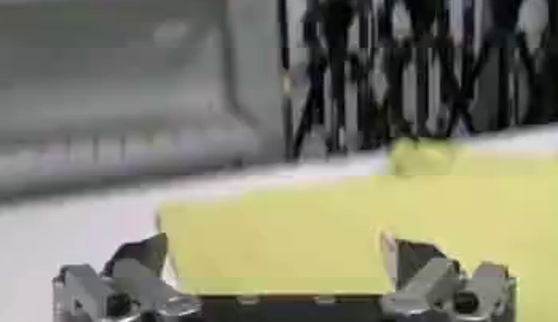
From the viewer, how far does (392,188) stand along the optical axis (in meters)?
0.494

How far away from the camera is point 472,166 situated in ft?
1.765

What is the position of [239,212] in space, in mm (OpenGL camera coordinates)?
(-34, -43, -452)

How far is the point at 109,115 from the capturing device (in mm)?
1070

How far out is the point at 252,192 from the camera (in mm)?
492

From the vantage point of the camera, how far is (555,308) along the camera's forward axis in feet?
1.050

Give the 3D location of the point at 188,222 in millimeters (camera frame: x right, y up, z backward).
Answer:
(-75, -50, -437)

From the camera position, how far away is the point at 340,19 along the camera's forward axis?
124.9 centimetres

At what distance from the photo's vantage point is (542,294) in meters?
0.334

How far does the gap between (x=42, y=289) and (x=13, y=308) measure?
0.92 inches

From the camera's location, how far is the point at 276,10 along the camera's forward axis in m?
0.984

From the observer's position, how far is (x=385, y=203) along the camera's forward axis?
0.465 metres

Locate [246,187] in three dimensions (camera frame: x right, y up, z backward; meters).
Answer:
(-0.032, -0.024, -0.505)
